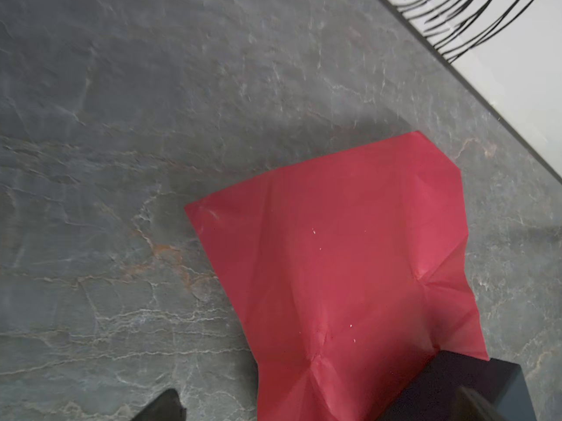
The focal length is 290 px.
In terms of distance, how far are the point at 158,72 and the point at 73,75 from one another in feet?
0.141

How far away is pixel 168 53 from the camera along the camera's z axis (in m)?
0.205

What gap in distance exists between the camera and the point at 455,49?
1.229ft

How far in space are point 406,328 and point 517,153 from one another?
0.335m

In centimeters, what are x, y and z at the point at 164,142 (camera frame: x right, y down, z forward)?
(-6.9, -3.8, 19.5)

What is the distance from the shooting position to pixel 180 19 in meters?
0.213

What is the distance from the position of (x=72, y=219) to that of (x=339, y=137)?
0.635ft

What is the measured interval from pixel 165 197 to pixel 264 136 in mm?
81

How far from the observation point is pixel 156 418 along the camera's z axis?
0.264 ft

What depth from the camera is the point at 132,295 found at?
0.174 m

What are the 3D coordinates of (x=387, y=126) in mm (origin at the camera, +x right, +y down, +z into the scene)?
(107, -78, 286)

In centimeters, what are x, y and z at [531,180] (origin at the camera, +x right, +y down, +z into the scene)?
(39.5, -4.5, 41.6)

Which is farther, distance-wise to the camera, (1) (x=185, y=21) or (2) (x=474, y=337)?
(2) (x=474, y=337)

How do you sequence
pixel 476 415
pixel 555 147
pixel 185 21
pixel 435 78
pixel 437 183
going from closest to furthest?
pixel 476 415 < pixel 185 21 < pixel 437 183 < pixel 435 78 < pixel 555 147

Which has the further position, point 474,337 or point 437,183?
point 474,337

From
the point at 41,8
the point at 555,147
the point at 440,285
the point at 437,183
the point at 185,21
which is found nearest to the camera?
the point at 41,8

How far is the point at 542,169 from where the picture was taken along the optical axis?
437 mm

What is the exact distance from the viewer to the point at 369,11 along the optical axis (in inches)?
11.73

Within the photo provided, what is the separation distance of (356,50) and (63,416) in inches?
12.75

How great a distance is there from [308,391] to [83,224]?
172mm

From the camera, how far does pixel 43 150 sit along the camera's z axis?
170 mm

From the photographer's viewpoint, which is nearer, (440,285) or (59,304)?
(59,304)

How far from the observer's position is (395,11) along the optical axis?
324 mm
